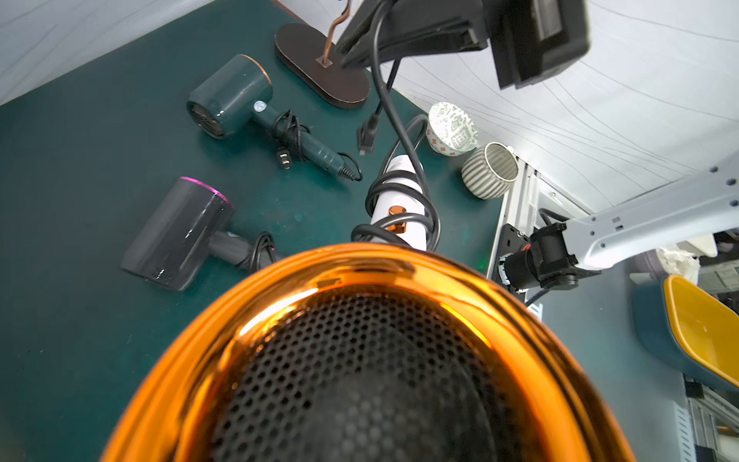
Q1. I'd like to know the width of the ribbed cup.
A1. My estimate is 0.109 m.

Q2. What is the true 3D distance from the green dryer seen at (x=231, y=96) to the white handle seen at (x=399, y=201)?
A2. Straight line: 0.312 m.

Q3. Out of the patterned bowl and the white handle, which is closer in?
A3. The white handle, I think.

